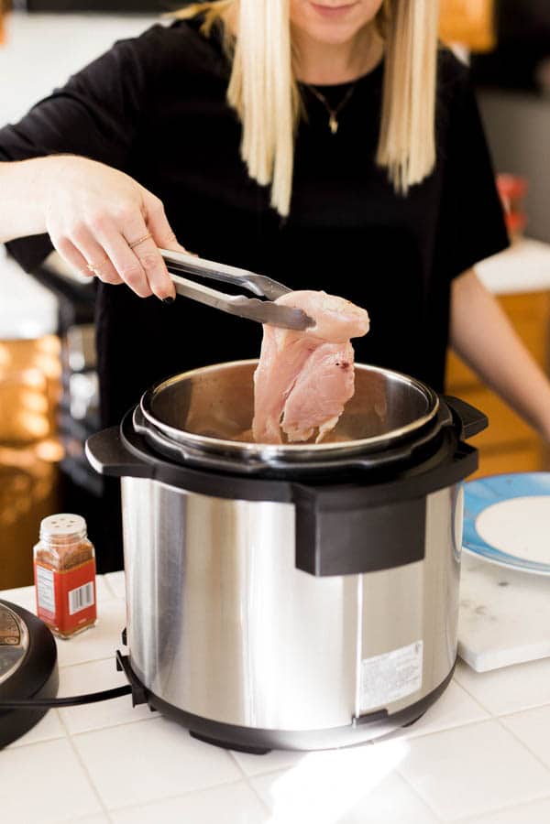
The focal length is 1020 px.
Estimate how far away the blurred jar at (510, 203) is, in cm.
295.1
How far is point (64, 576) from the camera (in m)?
0.976
